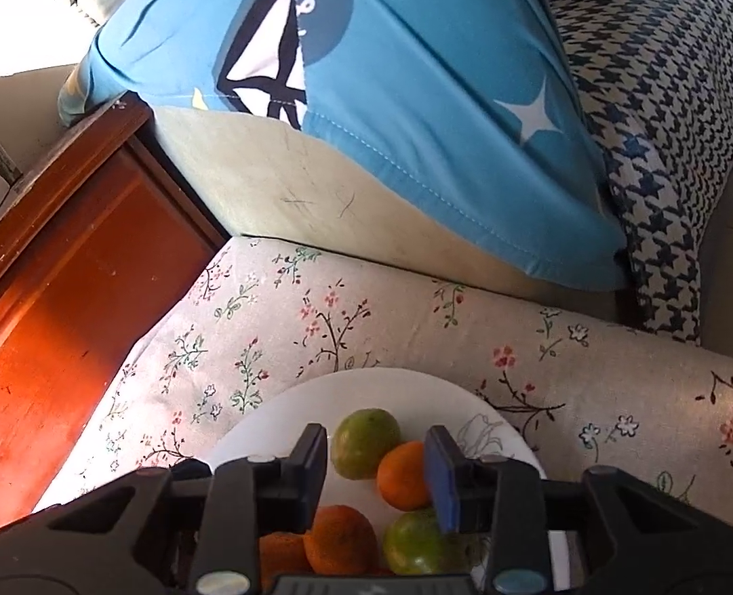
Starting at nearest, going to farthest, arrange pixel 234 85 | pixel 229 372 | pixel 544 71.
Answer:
pixel 544 71 < pixel 234 85 < pixel 229 372

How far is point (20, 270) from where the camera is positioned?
0.315 metres

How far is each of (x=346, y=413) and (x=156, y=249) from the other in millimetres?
251

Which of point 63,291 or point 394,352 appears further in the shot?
point 63,291

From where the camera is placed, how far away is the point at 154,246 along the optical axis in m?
0.393

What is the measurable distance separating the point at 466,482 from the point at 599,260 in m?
0.162

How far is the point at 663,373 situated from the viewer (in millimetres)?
172

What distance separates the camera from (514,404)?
0.658 ft

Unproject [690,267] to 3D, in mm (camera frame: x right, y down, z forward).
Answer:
(197, -20, 262)

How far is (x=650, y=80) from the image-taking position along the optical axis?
0.275 meters

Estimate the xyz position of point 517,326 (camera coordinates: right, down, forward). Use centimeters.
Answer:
(6.7, 1.3, 21.9)

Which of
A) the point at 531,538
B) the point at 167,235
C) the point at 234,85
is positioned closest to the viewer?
the point at 531,538

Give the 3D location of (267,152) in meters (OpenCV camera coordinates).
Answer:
(-0.056, -0.082, 0.274)

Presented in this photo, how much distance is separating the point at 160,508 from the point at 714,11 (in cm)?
58.2

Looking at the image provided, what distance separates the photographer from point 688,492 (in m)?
0.142

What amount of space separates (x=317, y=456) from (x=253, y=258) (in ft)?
0.899

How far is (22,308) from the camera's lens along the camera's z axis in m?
0.322

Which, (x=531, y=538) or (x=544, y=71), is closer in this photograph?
(x=531, y=538)

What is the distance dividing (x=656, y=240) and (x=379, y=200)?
0.156 m

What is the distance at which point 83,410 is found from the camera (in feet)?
1.218

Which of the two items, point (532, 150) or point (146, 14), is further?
point (146, 14)

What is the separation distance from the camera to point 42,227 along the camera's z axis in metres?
0.312

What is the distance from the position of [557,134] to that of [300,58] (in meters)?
0.106
